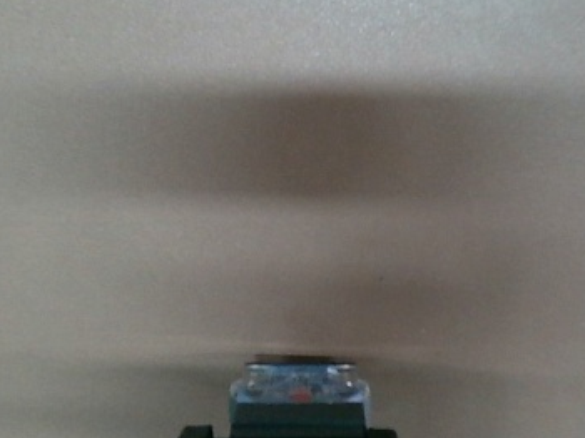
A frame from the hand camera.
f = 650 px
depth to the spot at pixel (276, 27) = 170 mm.
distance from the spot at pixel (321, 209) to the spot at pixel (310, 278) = 20 mm.
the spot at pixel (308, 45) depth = 170 mm.
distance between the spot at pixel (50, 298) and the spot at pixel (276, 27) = 103 mm.
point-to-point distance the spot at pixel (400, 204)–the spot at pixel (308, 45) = 49 mm.
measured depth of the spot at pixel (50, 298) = 195 mm.
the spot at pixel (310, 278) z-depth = 185 mm.
